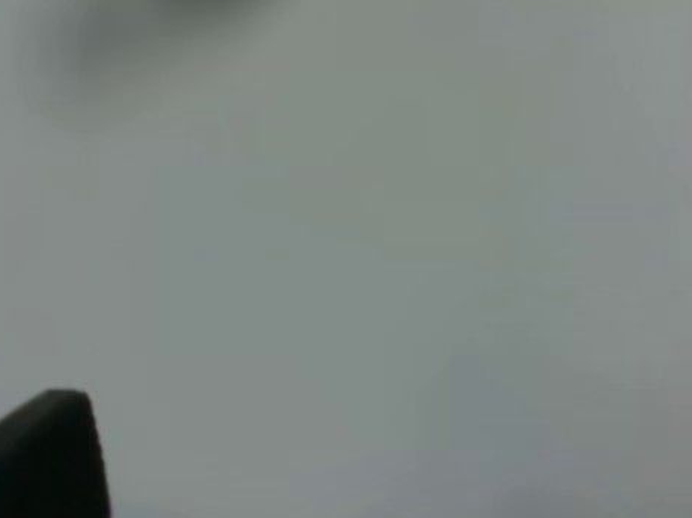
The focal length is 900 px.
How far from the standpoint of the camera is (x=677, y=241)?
20.7cm

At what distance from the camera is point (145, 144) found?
10.32 inches

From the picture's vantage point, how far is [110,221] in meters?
0.264

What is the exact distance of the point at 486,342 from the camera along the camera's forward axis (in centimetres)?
22.3

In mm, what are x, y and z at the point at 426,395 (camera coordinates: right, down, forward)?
(20, 35, 228)

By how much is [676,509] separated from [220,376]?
0.120 meters

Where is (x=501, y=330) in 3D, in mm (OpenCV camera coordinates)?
(39, 18, 222)

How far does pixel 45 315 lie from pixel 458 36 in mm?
144

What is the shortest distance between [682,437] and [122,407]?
14.9 cm

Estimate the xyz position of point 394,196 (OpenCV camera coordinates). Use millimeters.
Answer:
(13, -16, 235)

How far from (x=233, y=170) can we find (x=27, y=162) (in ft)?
0.225

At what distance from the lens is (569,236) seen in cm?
21.7

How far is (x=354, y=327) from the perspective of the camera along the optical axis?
236 mm

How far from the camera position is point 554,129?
0.220 meters

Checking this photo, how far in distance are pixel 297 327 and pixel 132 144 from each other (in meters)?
0.074

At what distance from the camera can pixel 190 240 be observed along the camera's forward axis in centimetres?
25.5

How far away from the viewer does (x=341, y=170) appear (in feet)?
0.789

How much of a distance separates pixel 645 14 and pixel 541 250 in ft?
0.204
